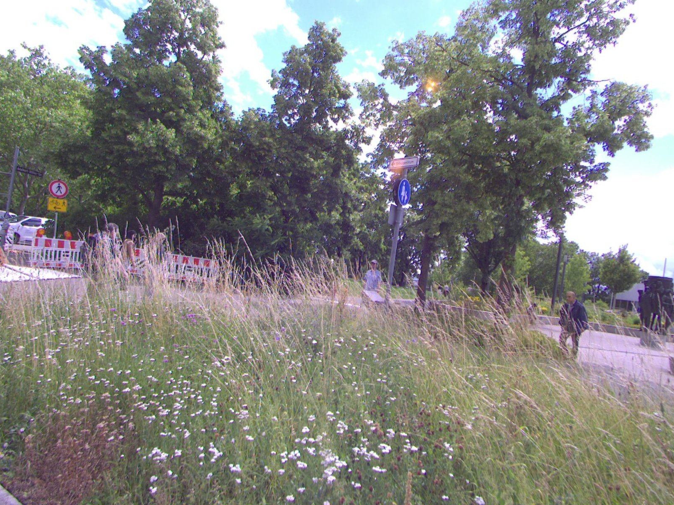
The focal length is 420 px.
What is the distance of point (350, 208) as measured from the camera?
1913 centimetres

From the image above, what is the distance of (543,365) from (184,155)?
50.1ft

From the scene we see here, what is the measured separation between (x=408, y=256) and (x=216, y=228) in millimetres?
33698

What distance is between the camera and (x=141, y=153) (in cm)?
1596

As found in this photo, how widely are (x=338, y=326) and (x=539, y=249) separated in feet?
249

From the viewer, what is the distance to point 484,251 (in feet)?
91.7

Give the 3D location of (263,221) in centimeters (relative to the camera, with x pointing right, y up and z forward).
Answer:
(-275, 109, 1563)

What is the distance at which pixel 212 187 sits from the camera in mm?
17236

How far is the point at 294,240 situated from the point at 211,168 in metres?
4.39

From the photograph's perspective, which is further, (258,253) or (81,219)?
(81,219)

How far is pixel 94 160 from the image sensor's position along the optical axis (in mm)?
15798

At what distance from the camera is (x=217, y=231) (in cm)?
1694

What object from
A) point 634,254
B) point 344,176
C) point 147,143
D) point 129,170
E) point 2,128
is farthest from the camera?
point 634,254

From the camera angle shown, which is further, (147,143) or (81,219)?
(81,219)

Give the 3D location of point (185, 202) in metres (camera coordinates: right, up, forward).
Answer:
(-7.05, 2.25, 19.45)

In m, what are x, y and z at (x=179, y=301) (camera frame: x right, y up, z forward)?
(-1.73, -0.52, 4.56)

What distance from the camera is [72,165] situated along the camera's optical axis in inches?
623

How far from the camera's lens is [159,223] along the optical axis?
61.1 feet

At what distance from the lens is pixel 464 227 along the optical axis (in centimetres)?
1334

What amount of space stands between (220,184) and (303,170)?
3533 mm

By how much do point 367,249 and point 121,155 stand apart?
3265 cm

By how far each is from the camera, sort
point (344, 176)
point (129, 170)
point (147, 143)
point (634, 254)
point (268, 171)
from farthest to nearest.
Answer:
point (634, 254) → point (344, 176) → point (268, 171) → point (129, 170) → point (147, 143)

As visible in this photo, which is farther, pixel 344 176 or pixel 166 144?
pixel 344 176
